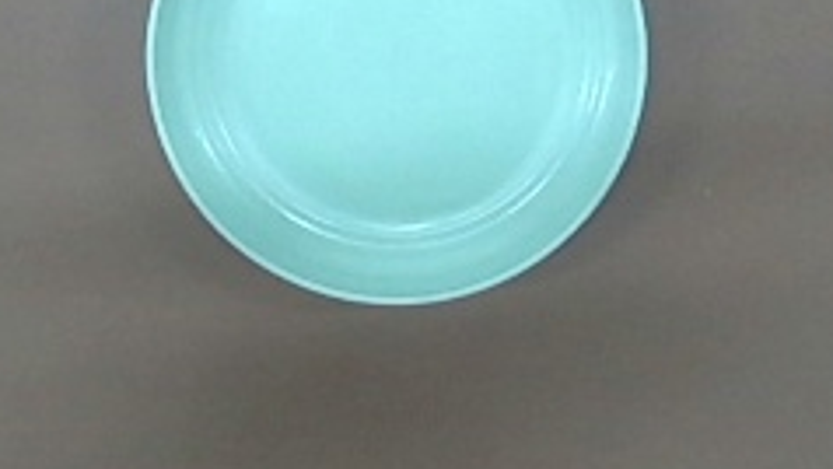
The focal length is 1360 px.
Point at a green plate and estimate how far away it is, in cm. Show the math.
Position in the image: (393, 19)
Endpoints: (148, 57), (645, 57)
Size in the image = 645 - 148 = 497 px
Real size ≈ 19.6 cm
Distance = focal length · real size / size in the image = 1360 · 19.6 / 497 = 53.6 cm
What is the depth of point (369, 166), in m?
0.557
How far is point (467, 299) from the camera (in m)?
0.572
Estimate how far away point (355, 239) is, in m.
0.555
